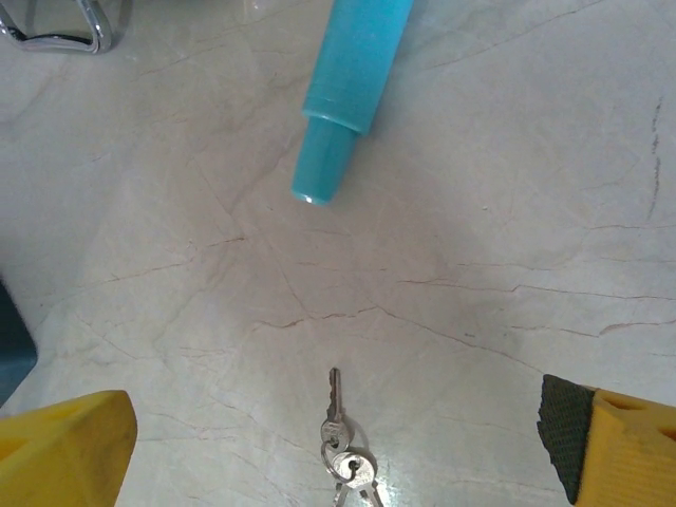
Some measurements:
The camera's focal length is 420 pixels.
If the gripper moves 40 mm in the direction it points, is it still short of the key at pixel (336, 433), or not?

yes

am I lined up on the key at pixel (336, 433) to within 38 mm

no

